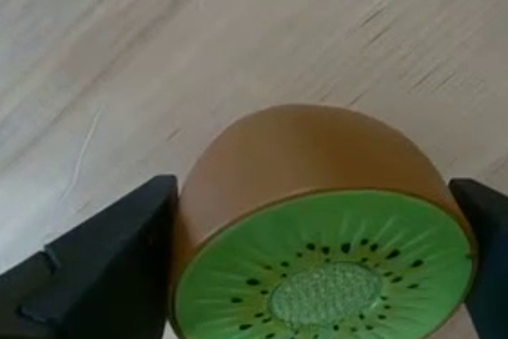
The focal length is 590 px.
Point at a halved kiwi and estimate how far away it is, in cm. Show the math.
Position in the image: (323, 249)
Edge pixels: (178, 232), (471, 256)
Size in the image = √((471 − 178)² + (256 − 232)²) = 294 px
Physical size ≈ 4.5 cm
Distance from the camera = focal length × physical size / size in the image = 590 × 4.5 / 294 = 9.0 cm
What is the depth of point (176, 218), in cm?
9.4
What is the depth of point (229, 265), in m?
0.085
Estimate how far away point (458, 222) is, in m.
0.087
